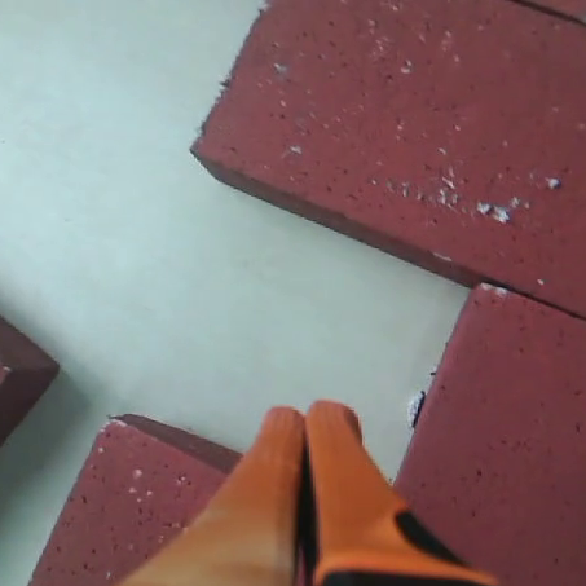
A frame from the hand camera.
Measured from the fingertips, the brick near (564, 465) is 176mm away.
